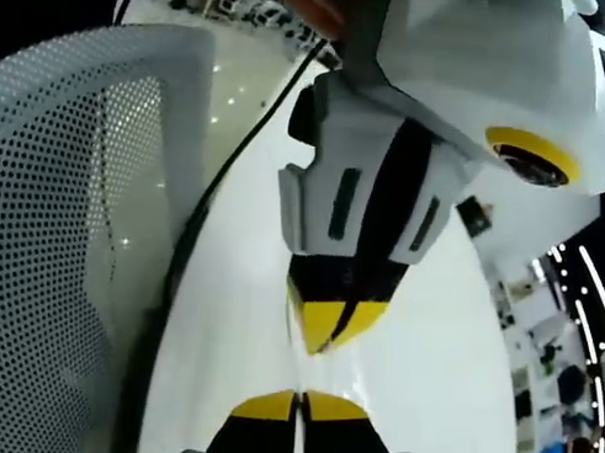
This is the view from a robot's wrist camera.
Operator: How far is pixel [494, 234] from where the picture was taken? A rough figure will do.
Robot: 202 cm or so.
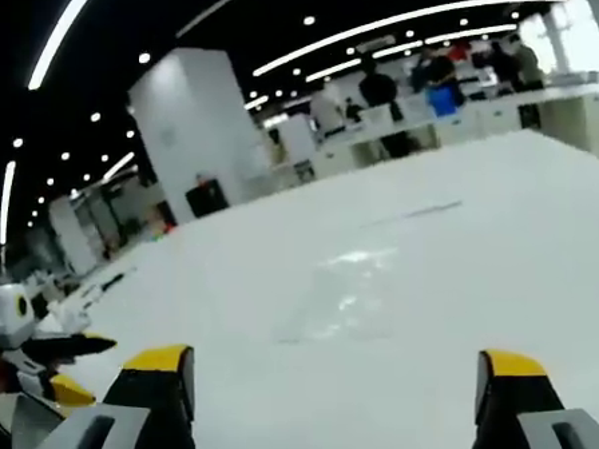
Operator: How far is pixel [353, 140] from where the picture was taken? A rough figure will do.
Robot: 236 cm or so.
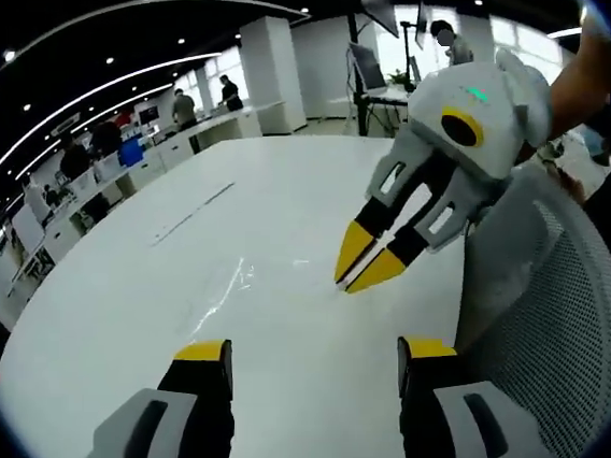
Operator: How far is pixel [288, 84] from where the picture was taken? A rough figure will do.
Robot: 381 cm or so.
